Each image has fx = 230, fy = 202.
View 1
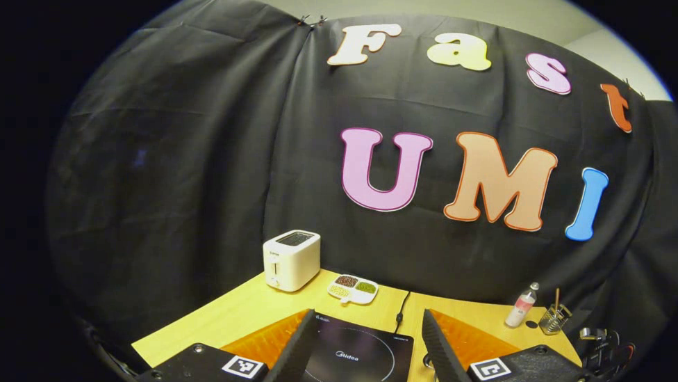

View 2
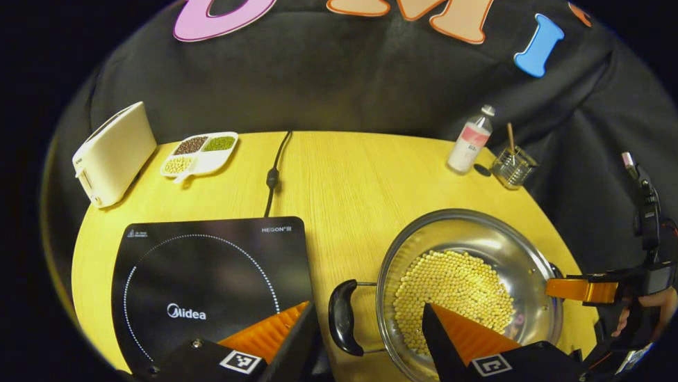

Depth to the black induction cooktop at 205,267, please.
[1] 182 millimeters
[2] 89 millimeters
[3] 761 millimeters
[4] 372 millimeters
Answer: [1]
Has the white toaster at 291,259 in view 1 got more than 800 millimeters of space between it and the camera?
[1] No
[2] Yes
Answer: [1]
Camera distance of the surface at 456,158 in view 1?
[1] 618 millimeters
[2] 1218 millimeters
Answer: [1]
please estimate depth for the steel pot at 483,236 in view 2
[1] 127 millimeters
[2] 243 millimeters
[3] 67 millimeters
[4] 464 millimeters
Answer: [2]
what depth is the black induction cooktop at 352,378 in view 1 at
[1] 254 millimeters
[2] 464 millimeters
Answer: [1]
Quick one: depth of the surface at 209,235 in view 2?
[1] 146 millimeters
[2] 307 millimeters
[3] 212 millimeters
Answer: [3]
